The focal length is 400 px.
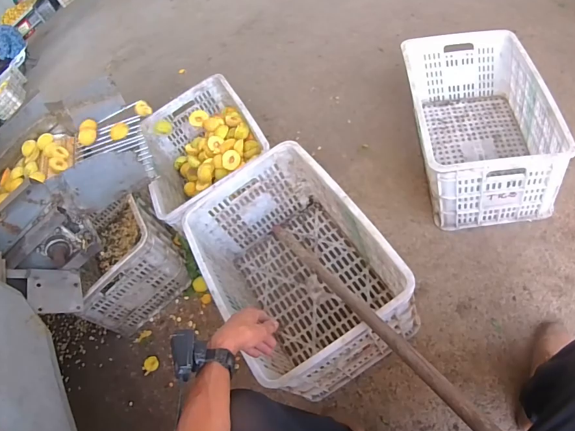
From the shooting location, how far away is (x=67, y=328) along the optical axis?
131.1 centimetres

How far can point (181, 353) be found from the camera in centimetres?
48.4

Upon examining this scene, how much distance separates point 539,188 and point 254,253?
32.07 inches

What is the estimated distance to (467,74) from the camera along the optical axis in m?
1.17

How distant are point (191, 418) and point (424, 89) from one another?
1191 mm

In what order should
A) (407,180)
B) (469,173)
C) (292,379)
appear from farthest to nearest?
(407,180)
(469,173)
(292,379)

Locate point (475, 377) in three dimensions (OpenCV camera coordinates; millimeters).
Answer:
(435, 370, 798)

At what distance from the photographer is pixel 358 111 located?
4.650 ft

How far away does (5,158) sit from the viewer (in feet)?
3.56

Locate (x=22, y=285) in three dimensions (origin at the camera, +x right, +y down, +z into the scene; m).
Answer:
(-0.673, 0.153, 0.837)

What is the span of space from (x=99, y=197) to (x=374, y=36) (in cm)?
133.8

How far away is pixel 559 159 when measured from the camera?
757mm

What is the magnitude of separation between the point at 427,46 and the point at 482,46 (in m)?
0.18

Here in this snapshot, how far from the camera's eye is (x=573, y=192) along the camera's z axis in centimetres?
94.5

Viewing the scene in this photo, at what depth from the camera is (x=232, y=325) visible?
22.86 inches

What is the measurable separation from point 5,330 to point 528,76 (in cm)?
137.0

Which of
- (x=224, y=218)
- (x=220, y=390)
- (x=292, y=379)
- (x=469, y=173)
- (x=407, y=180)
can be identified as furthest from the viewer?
(x=407, y=180)

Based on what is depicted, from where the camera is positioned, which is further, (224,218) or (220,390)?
(224,218)

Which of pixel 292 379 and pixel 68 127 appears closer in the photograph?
pixel 292 379

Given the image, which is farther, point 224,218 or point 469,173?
point 224,218

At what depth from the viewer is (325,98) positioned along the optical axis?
1.50m

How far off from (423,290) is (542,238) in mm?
365

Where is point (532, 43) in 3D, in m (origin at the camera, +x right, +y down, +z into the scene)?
(0.983, -0.749, 1.314)
